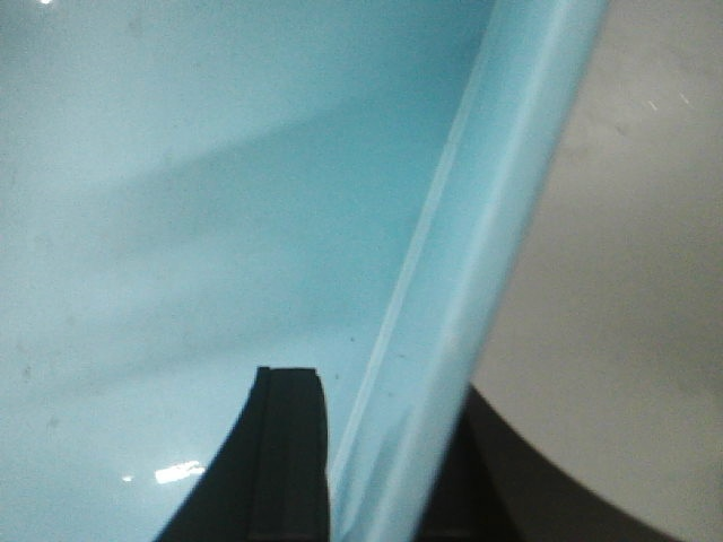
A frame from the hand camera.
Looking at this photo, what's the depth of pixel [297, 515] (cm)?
7.1
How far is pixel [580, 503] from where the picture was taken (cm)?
6.9
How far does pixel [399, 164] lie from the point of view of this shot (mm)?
179
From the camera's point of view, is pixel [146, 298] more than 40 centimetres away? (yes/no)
No.
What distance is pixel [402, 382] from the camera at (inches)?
6.0
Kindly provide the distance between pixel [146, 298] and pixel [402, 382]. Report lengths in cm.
8.8
